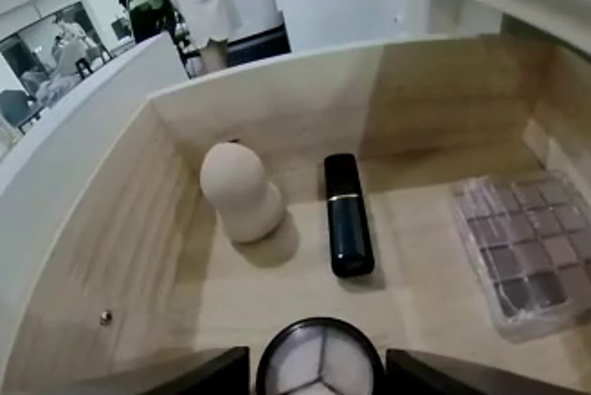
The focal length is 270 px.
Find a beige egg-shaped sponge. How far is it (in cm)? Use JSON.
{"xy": [242, 192], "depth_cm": 13.3}
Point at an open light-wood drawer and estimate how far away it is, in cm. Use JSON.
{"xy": [105, 267], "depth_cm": 10.3}
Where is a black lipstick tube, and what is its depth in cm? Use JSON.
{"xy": [350, 217], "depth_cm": 13.6}
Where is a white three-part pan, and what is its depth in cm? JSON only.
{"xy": [319, 390], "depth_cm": 9.5}
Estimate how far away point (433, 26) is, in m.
0.183
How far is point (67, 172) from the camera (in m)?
0.092
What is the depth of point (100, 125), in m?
0.112
